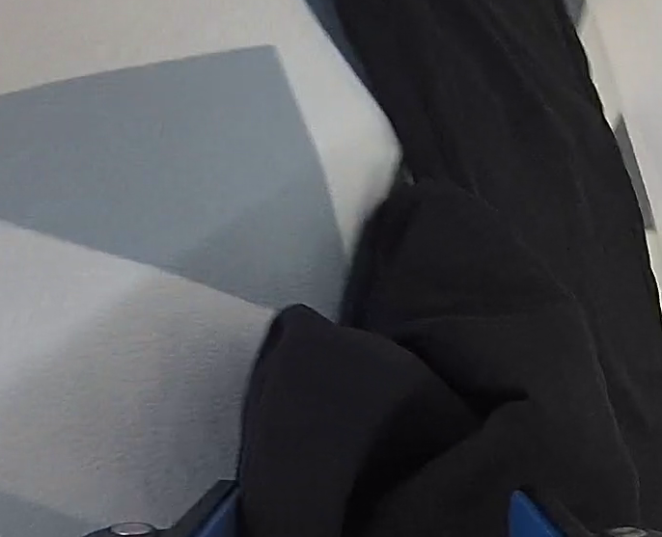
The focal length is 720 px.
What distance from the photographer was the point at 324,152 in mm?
258

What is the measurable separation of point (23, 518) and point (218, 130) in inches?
5.02

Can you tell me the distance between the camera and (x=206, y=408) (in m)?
0.195

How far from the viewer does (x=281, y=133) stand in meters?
0.241

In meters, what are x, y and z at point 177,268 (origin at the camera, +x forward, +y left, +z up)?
(0.197, 0.043, 0.000)

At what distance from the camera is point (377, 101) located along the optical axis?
294 millimetres

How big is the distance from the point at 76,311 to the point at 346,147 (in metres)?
0.131

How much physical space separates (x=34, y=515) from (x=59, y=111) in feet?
0.330

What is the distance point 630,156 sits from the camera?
587mm

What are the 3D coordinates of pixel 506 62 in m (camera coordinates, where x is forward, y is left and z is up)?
(0.353, -0.088, 0.107)

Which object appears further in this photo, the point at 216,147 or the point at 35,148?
the point at 216,147

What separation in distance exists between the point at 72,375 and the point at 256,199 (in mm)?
86

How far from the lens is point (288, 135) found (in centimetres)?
24.4

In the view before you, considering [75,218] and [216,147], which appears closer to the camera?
[75,218]

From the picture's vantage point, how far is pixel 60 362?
16.4 cm

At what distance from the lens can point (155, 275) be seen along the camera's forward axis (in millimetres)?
191

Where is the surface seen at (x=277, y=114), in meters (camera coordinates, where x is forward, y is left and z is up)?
(0.242, 0.018, 0.053)

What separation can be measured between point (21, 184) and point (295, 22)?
0.133 meters

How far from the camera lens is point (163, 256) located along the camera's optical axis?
0.195 meters

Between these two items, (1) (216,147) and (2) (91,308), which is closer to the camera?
(2) (91,308)

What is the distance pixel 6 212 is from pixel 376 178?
0.504 ft
